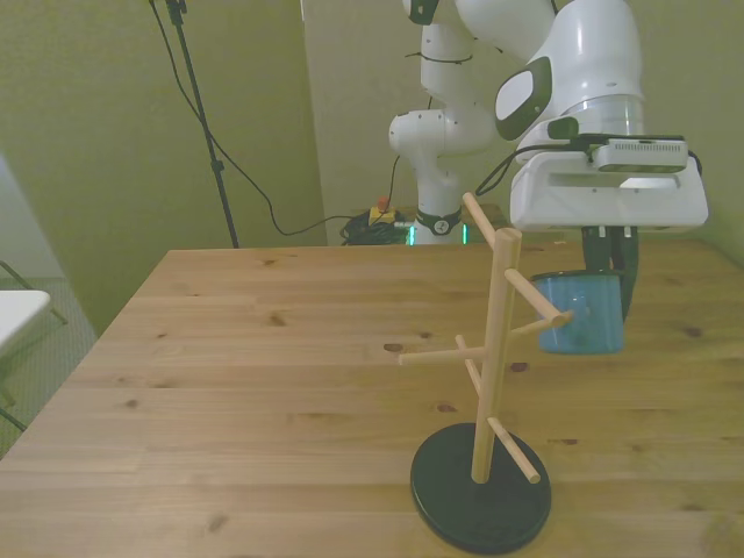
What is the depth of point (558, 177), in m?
0.469
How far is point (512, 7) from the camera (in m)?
0.644
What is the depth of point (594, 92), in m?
0.464
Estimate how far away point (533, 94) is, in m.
0.523
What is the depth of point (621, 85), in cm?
45.9
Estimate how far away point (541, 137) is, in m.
0.459
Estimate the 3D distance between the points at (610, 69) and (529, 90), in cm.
8.8
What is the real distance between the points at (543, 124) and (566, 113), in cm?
4.7
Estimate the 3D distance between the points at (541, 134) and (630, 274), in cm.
16.7
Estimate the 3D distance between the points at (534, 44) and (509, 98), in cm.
18.0
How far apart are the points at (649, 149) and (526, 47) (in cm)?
28.7
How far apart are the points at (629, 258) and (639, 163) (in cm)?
10.1
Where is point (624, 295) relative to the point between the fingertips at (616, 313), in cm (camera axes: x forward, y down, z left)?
-0.8, -1.8, -0.4
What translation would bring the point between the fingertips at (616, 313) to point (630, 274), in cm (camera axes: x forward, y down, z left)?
-0.4, -3.9, -1.2
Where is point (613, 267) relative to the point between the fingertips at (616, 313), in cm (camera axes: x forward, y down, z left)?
-0.4, -4.6, 0.6
